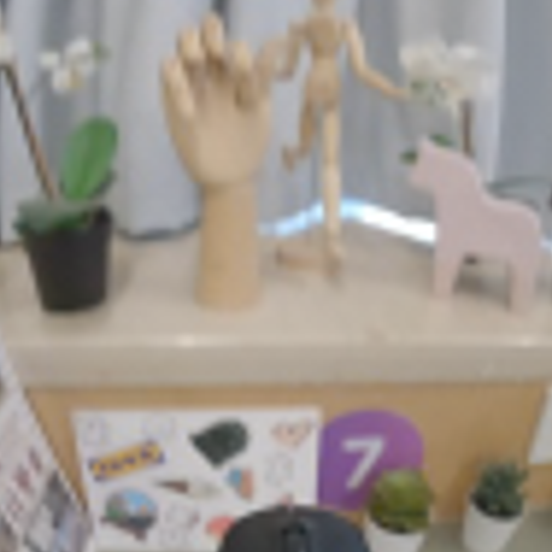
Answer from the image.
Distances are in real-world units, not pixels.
Q1. Tell me how far it is between pixel (85,537) and pixel (414,38).
A1. About 0.779 m.

Q2. What depth would a depth sensor at the camera report for pixel (337,455)?
A2. 0.437 m, roughly.

Q3. Compute the depth of pixel (367,296) in camera coordinates.
A3. 0.501 m.

